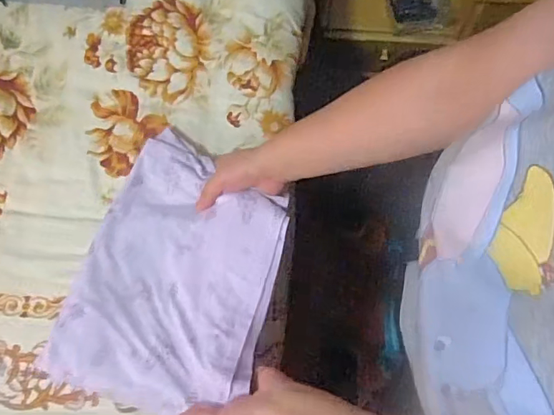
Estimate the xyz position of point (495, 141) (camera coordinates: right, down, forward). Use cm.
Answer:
(13.3, -4.1, 28.0)

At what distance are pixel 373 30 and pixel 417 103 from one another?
1.621 feet

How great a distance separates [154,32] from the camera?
0.636m

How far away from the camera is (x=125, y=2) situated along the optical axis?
0.650 m

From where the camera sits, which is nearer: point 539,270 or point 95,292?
point 539,270

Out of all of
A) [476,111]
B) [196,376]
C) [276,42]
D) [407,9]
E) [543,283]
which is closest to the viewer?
[543,283]

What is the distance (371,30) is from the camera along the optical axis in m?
0.823

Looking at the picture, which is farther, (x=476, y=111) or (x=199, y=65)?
(x=199, y=65)

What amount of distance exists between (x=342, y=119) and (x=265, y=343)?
304mm

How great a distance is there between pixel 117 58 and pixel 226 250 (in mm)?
304

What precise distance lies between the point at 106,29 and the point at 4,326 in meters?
0.393

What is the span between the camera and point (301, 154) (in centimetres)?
47.3

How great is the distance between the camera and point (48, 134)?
640mm

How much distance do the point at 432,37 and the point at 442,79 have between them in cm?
50.8

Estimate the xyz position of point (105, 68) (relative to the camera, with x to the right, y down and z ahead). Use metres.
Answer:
(-0.224, -0.186, 0.637)

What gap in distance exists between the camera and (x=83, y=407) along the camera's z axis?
57.1 cm

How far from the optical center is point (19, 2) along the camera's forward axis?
0.668m

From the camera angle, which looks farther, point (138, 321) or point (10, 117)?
point (10, 117)

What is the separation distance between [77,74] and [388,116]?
44.2 centimetres

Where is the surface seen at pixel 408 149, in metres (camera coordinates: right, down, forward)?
(0.121, -0.053, 0.427)

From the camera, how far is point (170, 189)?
578 millimetres

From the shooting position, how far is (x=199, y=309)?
21.46 inches

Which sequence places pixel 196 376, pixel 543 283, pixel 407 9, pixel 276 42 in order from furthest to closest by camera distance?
pixel 407 9 → pixel 276 42 → pixel 196 376 → pixel 543 283
